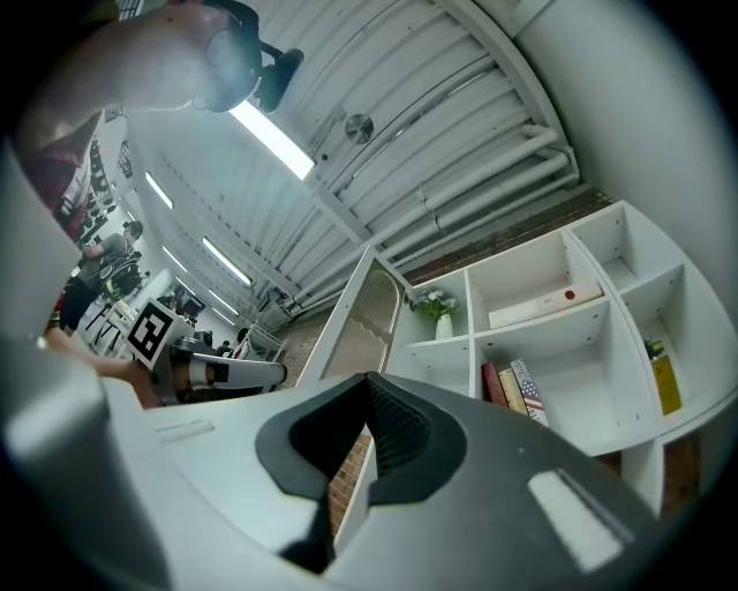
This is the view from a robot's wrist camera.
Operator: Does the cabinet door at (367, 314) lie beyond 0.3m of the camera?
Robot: yep
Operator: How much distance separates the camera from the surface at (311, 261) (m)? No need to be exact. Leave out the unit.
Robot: 2.5
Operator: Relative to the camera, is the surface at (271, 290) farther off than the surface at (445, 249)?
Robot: yep
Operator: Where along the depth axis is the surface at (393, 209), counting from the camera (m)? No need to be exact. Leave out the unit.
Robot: 1.6
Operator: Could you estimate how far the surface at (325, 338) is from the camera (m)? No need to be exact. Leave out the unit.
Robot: 0.5
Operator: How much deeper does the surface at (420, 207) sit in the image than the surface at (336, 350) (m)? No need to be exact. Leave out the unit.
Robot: 0.7
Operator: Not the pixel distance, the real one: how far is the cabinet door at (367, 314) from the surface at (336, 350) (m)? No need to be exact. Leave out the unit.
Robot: 0.2
